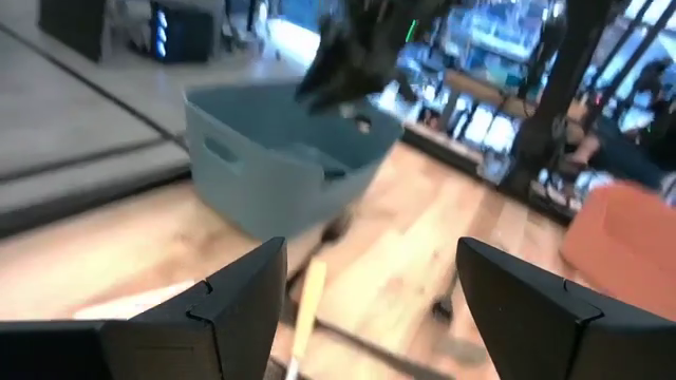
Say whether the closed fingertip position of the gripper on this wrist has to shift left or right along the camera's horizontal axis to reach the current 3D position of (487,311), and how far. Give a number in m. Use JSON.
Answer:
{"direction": "right", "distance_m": 0.028}

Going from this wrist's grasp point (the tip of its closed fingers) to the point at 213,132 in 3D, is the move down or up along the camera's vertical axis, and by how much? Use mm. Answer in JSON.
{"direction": "up", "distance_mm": 77}

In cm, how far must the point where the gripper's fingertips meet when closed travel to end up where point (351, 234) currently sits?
32.5

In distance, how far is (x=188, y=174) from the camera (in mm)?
422

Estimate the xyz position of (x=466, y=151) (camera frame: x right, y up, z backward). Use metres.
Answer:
(0.295, 0.099, -0.806)

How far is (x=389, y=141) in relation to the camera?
496mm

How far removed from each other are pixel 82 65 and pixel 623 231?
10.042 ft

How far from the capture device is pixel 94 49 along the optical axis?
2451 mm

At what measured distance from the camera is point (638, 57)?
180.9 centimetres

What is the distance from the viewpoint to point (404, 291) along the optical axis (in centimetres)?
37.5

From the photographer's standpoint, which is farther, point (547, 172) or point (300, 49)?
point (300, 49)

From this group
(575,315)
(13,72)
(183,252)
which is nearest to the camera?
(575,315)

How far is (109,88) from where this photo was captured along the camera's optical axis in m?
2.210

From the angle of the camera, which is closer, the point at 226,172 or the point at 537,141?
the point at 226,172

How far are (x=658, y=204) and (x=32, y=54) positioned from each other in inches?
128.35

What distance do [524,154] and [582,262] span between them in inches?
9.25

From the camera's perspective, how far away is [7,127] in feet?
5.308

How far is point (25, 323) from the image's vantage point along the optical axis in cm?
3.5

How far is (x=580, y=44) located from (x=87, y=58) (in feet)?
10.099

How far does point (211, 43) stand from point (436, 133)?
9.314 feet

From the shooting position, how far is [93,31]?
2.401 m

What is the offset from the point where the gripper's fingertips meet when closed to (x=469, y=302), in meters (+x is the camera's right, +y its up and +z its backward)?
(0.027, -0.012, 0.011)

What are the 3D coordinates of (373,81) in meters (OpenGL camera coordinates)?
(0.033, 0.114, -0.349)

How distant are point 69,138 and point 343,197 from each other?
185.9cm

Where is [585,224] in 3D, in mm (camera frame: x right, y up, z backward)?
(364, -46, -505)

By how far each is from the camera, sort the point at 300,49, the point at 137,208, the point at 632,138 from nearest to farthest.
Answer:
the point at 137,208 → the point at 632,138 → the point at 300,49

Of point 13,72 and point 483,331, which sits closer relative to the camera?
point 483,331
